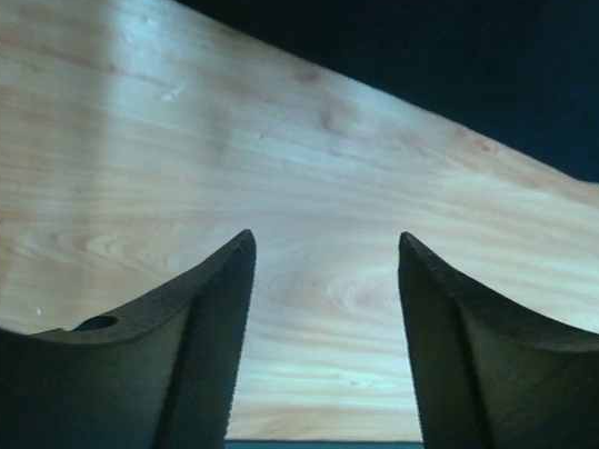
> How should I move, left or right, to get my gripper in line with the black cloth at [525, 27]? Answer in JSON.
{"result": "right"}
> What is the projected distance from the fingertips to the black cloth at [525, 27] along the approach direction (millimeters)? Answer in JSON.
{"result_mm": 65}
